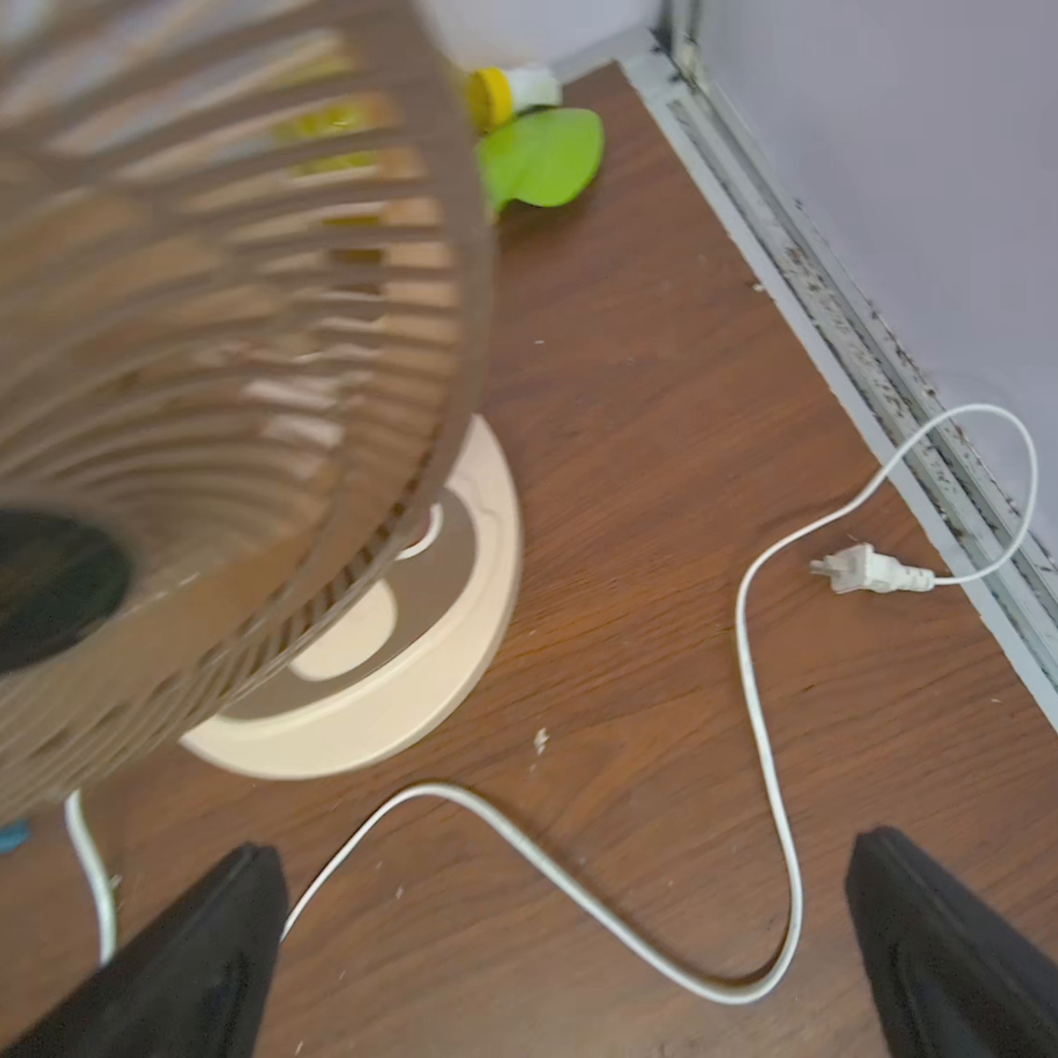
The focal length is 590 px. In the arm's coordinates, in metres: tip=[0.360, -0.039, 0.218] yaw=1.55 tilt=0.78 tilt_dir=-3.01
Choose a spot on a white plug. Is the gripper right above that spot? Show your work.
White plug: pixel (863, 570)
Where the gripper would land: (600, 778)
Gap right in the picture ≈ 0.130 m
Gap up in the picture ≈ 0.091 m
Picture right, in the arm's axes = (cos(yaw), sin(yaw)) = (cos(1.55), sin(1.55)) = (0.021, 1.000)
Picture up, in the arm's axes = (-sin(yaw), cos(yaw)) = (-1.000, 0.021)
Move = gap right × picture right + gap up × picture up = 0.130 × (0.021, 1.000) + 0.091 × (-1.000, 0.021) = (-0.088, 0.132) m
New position = tip + move = (0.360, -0.039) + (-0.088, 0.132) = (0.272, 0.093) m
Distance to move = √((-0.088)² + 0.132²) = 0.159 m
Lined up (within 0.02 m)? 0.159 ≥ 0.02, so no
